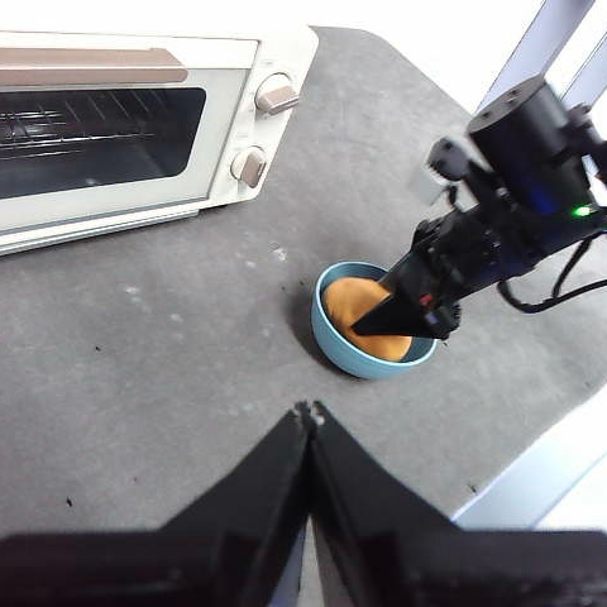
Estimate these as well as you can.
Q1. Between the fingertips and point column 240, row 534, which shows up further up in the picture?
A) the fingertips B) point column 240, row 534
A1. A

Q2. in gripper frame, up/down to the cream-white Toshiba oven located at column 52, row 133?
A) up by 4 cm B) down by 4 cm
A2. A

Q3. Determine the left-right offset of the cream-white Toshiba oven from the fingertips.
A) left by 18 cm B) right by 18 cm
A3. A

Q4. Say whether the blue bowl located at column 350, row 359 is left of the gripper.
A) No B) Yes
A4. A

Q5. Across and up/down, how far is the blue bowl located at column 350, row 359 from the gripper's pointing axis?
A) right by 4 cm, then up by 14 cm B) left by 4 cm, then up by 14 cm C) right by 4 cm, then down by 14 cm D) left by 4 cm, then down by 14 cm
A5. C

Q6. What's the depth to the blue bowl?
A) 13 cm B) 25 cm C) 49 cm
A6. C

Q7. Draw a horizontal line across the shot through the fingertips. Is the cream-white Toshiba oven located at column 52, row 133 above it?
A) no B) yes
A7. B

